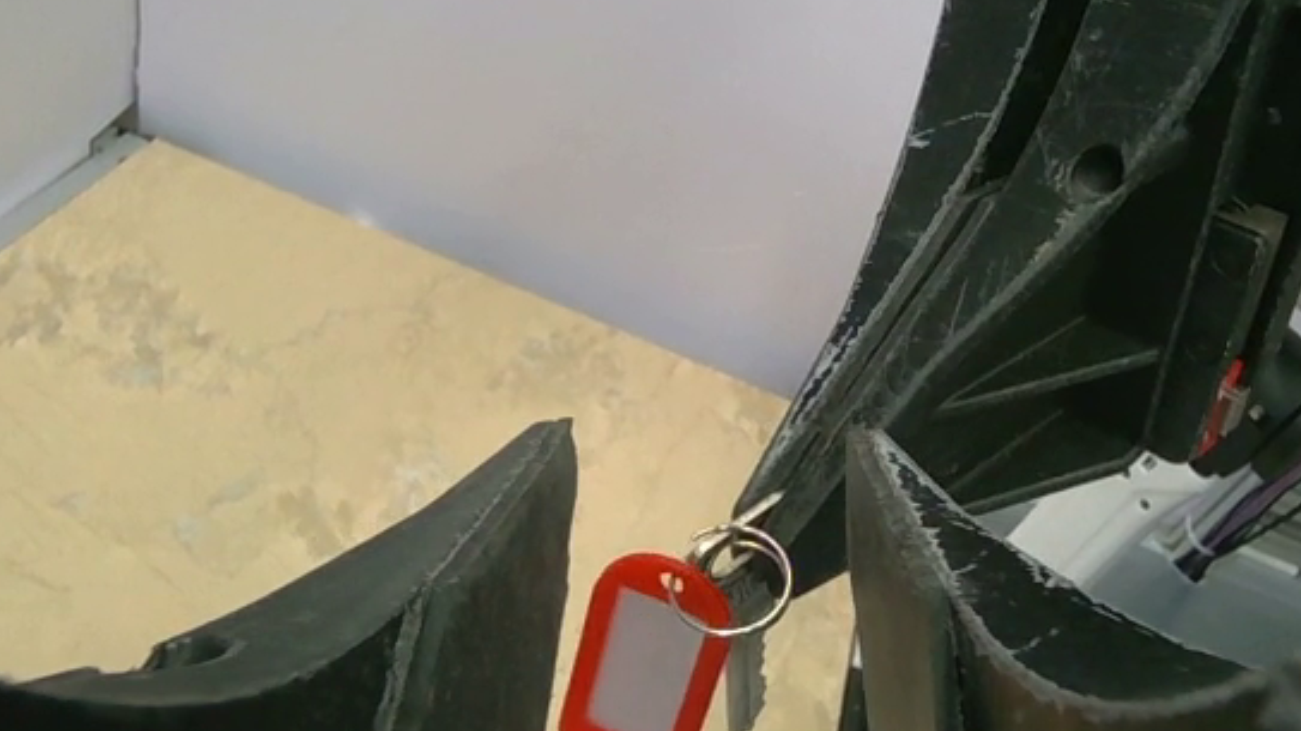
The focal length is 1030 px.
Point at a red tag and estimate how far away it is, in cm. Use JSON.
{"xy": [645, 674], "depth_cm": 15.4}
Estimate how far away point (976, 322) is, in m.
0.158
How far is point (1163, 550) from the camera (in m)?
0.940
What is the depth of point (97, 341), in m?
0.737
